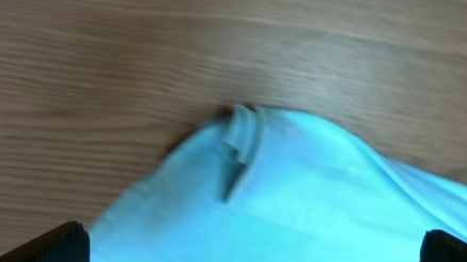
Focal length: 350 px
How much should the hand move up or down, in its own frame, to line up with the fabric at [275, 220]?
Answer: The gripper's vertical error to the fabric at [275, 220], expressed in its own frame, is 13.1 cm down.
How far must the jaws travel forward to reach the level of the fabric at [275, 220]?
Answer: Counting only the direction the gripper points, the fabric is ahead of the jaw tips by 15.1 cm.
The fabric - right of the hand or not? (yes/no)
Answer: Yes.
